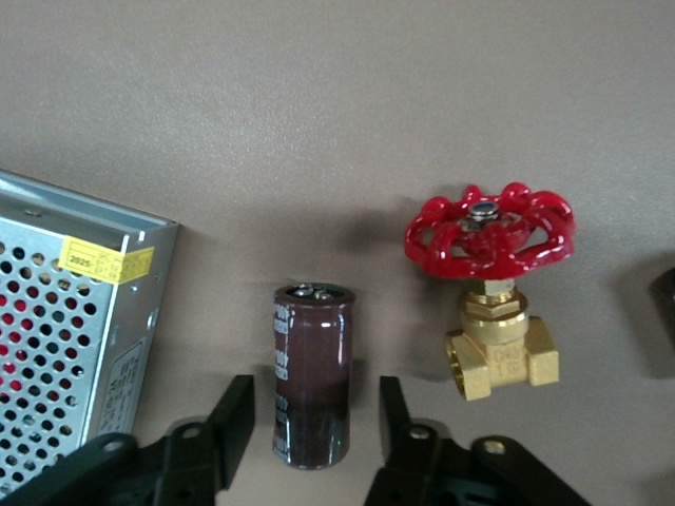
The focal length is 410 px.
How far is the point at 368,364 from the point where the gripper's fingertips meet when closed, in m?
0.029

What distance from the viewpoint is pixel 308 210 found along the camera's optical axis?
0.157 metres

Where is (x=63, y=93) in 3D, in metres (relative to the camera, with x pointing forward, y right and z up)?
(0.151, -0.103, 0.061)

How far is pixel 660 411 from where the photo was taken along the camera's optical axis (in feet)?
0.552

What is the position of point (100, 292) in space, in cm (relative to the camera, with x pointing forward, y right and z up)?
(12.4, -7.3, -1.1)

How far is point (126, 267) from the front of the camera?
12.4 centimetres

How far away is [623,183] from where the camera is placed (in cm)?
15.4

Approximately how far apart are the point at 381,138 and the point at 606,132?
0.276ft

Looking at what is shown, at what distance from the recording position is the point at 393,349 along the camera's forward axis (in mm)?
165

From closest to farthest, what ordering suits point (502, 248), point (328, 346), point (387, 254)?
1. point (502, 248)
2. point (328, 346)
3. point (387, 254)

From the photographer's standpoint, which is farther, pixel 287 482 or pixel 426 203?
pixel 287 482

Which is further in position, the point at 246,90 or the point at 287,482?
the point at 287,482

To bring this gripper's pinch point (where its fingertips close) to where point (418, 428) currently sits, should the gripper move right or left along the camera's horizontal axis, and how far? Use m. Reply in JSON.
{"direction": "right", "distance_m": 0.033}

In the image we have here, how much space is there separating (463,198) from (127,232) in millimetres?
116

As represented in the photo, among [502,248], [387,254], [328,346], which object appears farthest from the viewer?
[387,254]

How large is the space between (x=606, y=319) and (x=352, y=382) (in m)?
0.105

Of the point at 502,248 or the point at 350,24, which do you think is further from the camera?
the point at 350,24

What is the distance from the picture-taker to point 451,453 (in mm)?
114

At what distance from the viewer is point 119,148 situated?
154 millimetres

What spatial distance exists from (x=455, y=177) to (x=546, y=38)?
59mm

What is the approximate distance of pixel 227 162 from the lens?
6.09 inches

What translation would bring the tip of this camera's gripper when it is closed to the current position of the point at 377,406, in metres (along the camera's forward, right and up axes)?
(0.005, 0.025, 0.000)

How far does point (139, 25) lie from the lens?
147 mm

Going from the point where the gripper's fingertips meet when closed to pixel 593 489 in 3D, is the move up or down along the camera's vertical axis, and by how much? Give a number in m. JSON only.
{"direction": "down", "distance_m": 0.038}

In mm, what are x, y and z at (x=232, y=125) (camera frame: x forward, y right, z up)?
(153, -41, 49)

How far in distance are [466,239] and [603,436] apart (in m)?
0.120

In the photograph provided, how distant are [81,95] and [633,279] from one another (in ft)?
0.733
